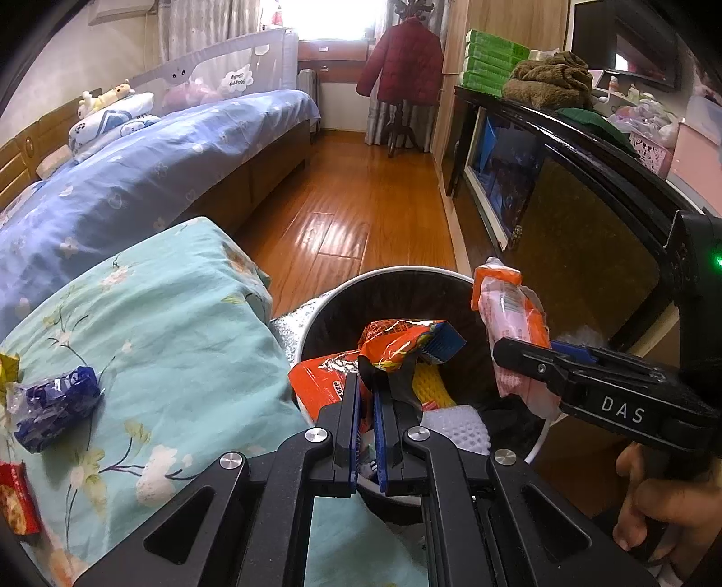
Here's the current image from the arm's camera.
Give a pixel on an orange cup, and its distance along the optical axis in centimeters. Not found.
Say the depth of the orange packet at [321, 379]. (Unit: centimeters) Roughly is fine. 14
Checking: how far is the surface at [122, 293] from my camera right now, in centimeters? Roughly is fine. 20
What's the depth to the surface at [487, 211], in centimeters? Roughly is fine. 80
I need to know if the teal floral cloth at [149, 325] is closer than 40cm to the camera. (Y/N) Y.
